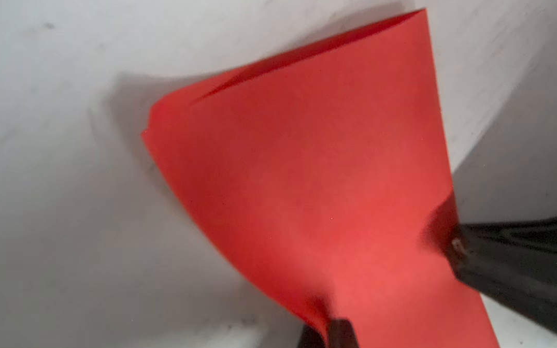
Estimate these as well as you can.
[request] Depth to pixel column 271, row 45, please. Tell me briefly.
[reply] The distance from the camera to pixel column 271, row 45 is 76 millimeters.
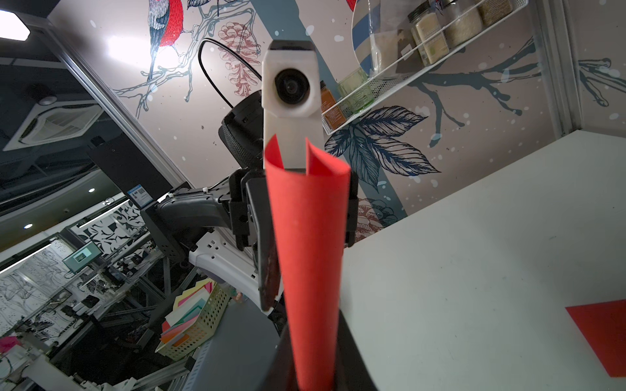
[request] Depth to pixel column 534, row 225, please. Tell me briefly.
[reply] The distance from the camera to pixel column 534, row 225 is 420 millimeters.
